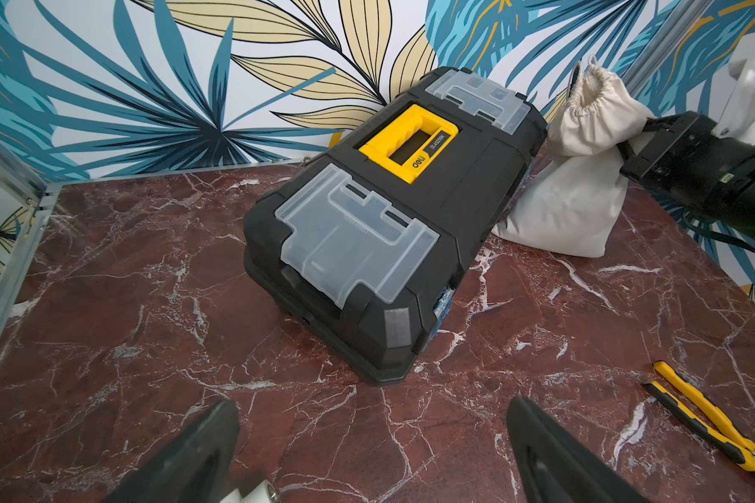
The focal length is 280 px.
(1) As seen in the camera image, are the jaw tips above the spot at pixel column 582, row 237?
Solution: No.
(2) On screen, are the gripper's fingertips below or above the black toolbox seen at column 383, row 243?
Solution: Below.
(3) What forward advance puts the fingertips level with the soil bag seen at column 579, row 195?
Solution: 0.31 meters.
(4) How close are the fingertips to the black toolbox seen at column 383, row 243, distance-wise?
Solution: 0.16 meters.
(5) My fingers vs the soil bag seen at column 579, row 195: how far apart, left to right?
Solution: Right by 0.29 meters.
